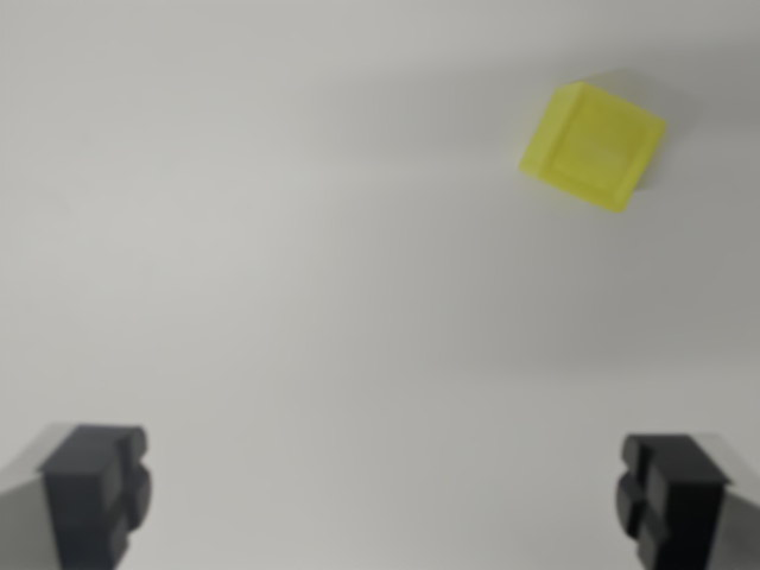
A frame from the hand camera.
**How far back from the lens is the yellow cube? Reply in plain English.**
The yellow cube sits about 32.9 cm away.

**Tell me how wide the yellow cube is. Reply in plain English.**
Best guess: 6.3 cm.

